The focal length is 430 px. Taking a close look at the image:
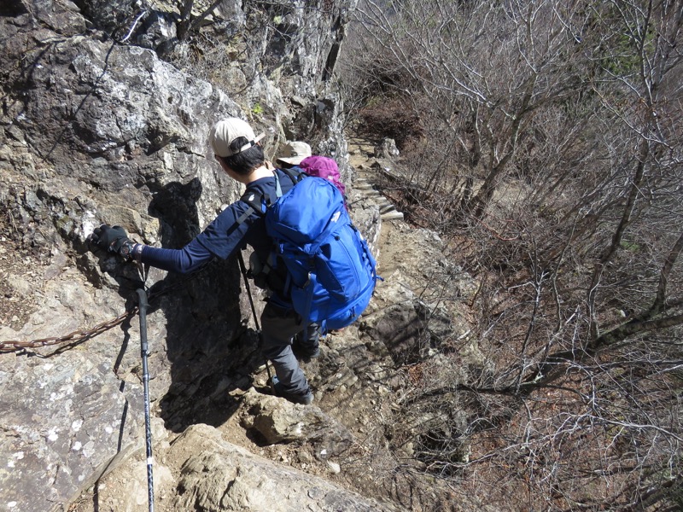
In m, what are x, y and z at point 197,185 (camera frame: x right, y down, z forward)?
(-1.13, -0.55, 3.37)

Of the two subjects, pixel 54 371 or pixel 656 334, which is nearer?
pixel 54 371

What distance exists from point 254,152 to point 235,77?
2.57m

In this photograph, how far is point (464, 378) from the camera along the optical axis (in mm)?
5250

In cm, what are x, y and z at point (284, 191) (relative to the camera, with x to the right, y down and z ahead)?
(-38, -43, 284)

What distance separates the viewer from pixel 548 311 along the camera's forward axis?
6.37m

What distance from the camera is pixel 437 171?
31.2 ft

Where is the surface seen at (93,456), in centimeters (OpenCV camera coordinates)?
(-137, 111, 238)

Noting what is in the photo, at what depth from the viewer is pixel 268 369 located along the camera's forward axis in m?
3.93

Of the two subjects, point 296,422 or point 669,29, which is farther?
point 669,29

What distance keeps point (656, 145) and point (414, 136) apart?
9.22 meters

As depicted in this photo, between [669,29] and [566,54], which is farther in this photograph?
[566,54]

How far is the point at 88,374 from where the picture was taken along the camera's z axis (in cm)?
257

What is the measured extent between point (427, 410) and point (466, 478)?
2.52 feet

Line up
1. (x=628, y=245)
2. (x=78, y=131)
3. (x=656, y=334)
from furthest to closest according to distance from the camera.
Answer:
(x=628, y=245) → (x=656, y=334) → (x=78, y=131)

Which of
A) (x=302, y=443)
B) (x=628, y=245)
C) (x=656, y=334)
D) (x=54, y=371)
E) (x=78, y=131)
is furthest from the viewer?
(x=628, y=245)

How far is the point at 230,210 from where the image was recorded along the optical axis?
2.62 metres

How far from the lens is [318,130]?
21.0ft

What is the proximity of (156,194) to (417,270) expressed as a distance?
13.9 feet

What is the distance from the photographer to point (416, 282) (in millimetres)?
6285

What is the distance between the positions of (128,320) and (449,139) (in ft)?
26.8

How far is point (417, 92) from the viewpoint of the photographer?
423 inches

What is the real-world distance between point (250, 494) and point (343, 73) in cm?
1089
